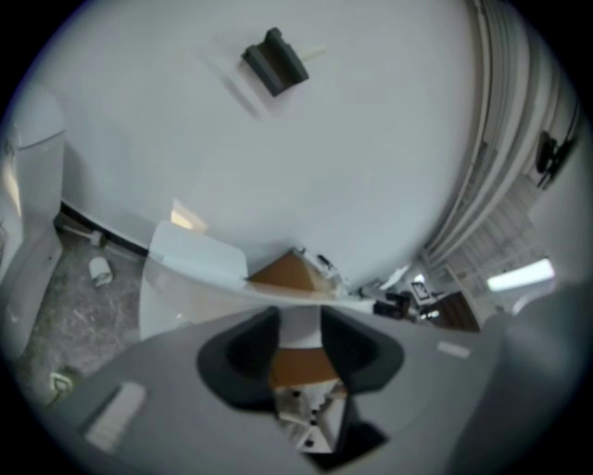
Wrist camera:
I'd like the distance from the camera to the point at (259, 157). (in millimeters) It's about 470 millimeters away.
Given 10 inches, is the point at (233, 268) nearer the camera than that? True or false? False.
